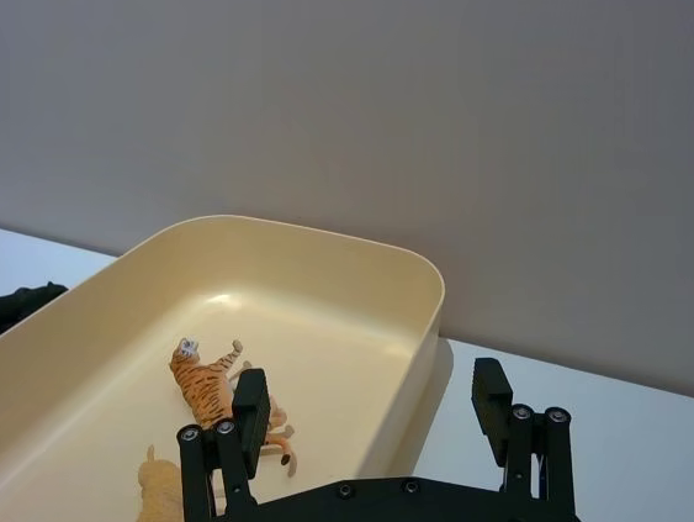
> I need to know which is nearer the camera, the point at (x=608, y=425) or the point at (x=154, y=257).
the point at (x=608, y=425)
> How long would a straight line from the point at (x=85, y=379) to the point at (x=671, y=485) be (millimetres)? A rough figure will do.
394 millimeters
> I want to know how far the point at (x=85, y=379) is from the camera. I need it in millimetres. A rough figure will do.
358 millimeters
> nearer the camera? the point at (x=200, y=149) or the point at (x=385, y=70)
the point at (x=385, y=70)
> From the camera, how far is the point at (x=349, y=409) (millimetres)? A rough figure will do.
333 millimeters
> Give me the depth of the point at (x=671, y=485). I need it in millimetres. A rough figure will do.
273 millimeters
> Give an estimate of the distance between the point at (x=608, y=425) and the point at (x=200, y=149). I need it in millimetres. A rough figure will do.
359 millimeters
